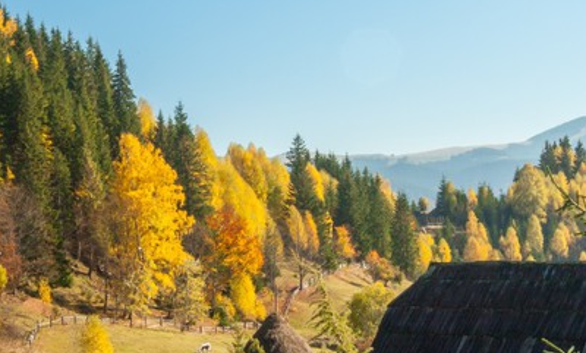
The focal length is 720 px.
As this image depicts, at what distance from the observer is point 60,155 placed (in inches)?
2675

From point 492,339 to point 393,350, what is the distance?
3523 millimetres

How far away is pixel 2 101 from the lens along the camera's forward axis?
237ft

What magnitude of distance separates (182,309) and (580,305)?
131 feet

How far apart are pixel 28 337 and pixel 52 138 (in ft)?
104

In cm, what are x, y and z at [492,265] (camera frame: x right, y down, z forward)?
(753, 350, 2826)

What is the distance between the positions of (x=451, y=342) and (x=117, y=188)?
38.9 metres

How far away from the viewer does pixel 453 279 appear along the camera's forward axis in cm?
2836

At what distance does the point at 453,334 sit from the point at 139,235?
35724 mm

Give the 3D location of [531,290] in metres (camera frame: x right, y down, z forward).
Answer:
(8.23, 4.08, 25.98)

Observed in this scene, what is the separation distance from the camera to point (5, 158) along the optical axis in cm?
6866

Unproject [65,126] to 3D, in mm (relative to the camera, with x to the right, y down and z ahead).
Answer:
(-23368, -5036, 72158)

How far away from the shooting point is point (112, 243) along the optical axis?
192 feet

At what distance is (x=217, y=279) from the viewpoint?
71341 millimetres

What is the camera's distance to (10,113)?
71004 millimetres

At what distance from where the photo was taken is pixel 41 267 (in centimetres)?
5809

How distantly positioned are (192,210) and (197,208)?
545 millimetres

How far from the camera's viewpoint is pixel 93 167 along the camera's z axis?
6647 centimetres
